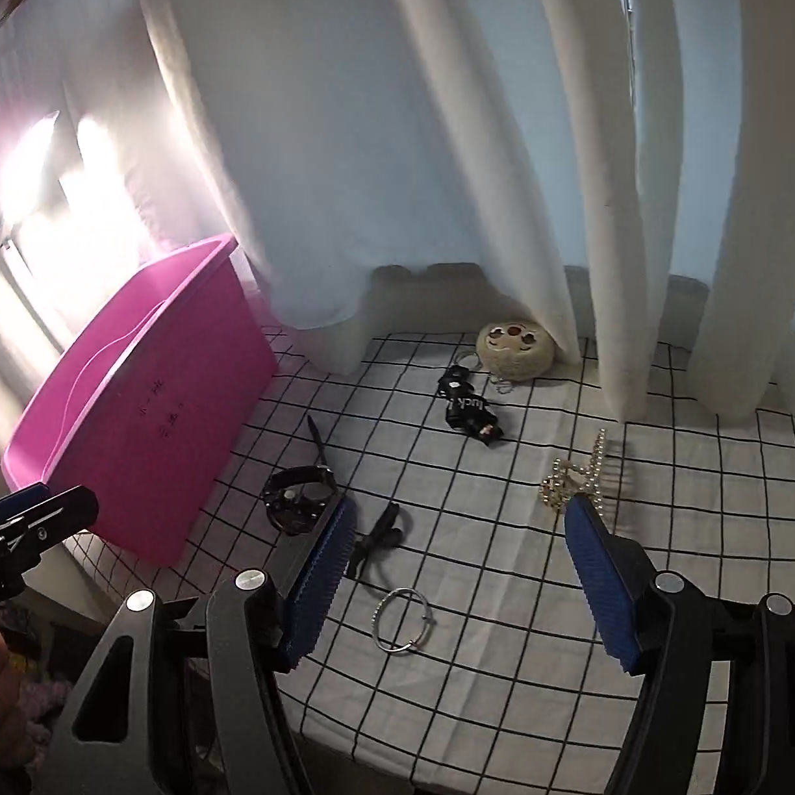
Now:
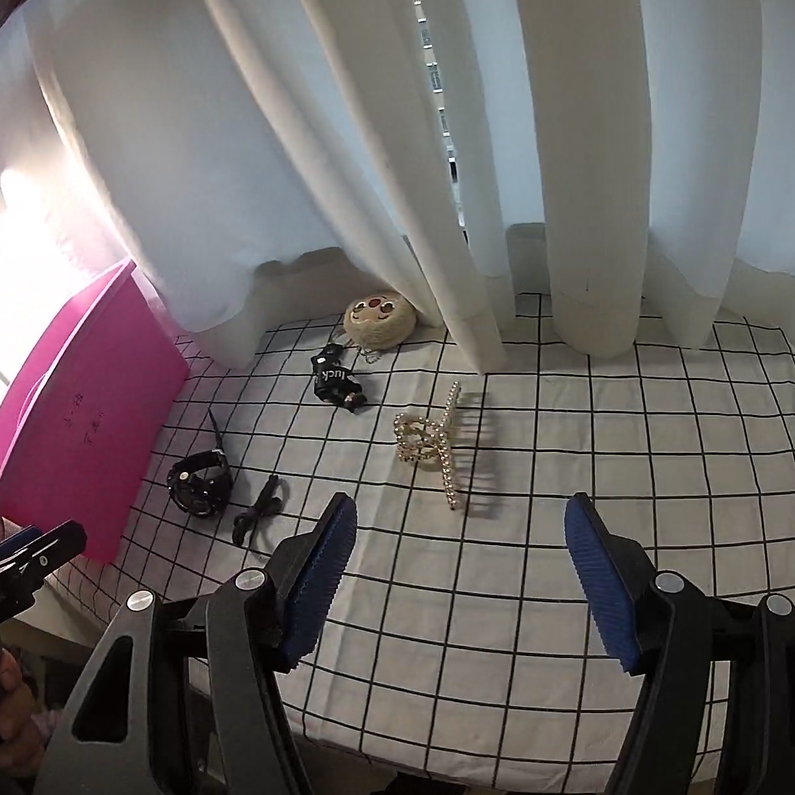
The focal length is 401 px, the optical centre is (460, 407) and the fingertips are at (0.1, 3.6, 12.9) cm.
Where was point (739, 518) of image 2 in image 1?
out of view
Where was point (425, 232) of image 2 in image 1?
[622, 279]
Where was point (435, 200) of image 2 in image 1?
[636, 246]
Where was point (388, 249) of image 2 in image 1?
[549, 280]
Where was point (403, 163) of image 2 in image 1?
[624, 206]
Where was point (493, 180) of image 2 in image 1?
[673, 231]
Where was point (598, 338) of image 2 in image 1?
[733, 401]
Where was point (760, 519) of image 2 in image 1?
out of view
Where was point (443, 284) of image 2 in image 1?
[621, 332]
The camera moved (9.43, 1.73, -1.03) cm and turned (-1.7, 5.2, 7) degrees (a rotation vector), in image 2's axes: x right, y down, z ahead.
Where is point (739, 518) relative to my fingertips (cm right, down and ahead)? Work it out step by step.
Same point in image 1: out of view, so can't triangulate
Estimated depth ≈ 24.2 cm
Right of the camera ≈ 21.2 cm
Down from the camera ≈ 8.4 cm
From the fingertips = (right, down, depth) - fingertips = (21.2, 8.4, 24.2) - (0.1, 3.6, 12.9) = (21.1, 4.8, 11.3) cm
Between the fingers? no
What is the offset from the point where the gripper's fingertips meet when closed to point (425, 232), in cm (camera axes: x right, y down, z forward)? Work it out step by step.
Same point in image 1: (622, 279)
Lens distortion: too large to triangulate
Estimated depth ≈ 25.1 cm
Right of the camera ≈ -2.3 cm
Down from the camera ≈ -11.8 cm
From the fingertips = (right, down, depth) - fingertips = (-2.3, -11.8, 25.1) - (0.1, 3.6, 12.9) = (-2.4, -15.4, 12.2) cm
Between the fingers? no
